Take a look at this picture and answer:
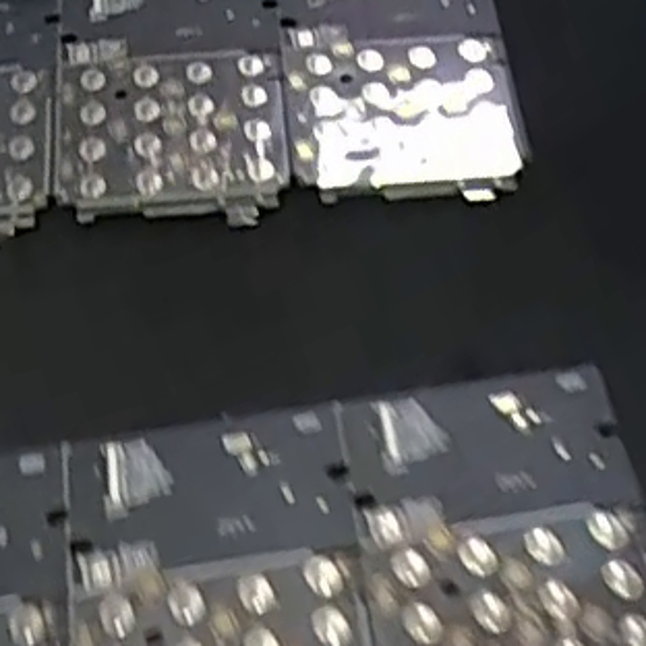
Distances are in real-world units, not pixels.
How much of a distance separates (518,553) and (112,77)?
0.153 metres

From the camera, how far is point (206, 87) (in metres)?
0.285

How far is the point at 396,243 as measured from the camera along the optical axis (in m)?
0.278

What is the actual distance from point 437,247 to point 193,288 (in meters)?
0.060

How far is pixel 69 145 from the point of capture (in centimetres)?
27.6

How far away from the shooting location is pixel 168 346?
0.901ft

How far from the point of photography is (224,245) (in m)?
0.268

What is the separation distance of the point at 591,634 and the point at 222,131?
0.468 ft

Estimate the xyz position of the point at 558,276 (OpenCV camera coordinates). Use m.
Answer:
(0.059, -0.012, 0.289)

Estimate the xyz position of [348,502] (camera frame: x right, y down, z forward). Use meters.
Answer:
(0.005, 0.035, 0.228)

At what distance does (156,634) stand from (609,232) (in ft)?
0.490

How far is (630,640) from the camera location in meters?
0.211

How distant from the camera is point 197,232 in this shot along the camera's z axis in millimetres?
268

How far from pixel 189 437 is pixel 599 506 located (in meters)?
0.083

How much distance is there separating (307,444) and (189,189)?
0.231 ft

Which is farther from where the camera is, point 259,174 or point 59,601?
point 259,174

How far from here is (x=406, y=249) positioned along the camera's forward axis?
0.918 feet

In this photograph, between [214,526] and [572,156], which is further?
[572,156]

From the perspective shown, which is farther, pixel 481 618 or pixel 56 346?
pixel 56 346

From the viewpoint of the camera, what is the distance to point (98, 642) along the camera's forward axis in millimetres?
214

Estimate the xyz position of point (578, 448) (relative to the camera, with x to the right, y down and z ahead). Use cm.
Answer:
(5.2, 2.5, 23.2)
